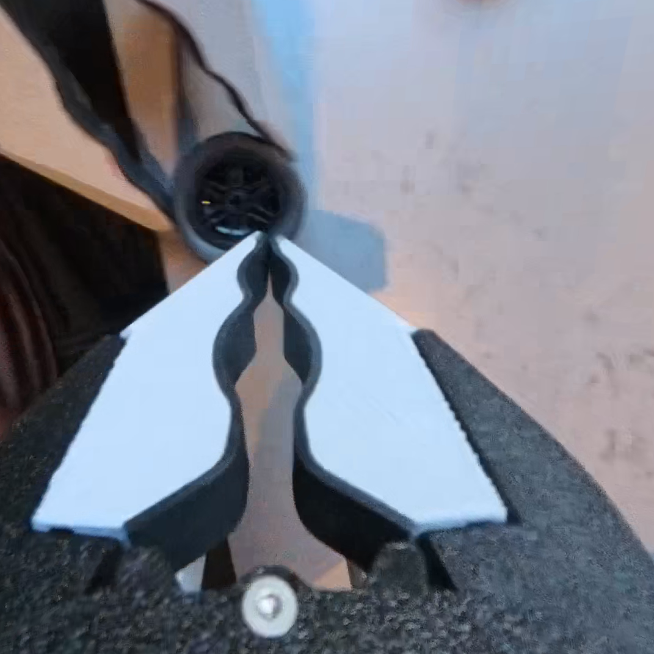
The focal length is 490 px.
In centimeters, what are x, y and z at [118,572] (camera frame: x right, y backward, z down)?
(-2.6, -5.9, 2.9)

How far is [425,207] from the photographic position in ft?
0.58

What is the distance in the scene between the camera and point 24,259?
0.876 feet

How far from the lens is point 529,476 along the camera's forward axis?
7.5 centimetres

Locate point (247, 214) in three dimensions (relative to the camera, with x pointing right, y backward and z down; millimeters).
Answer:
(-27, -155, -37)

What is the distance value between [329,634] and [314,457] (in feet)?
0.08

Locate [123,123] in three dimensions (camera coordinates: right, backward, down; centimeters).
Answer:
(-7.6, -17.0, -7.6)

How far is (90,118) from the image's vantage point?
0.13m

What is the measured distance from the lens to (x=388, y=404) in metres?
0.08

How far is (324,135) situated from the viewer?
0.17 m

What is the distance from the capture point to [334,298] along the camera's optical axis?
0.355 ft

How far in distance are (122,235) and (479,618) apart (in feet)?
0.82

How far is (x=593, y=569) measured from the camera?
0.215 ft

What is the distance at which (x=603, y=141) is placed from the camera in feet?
0.58
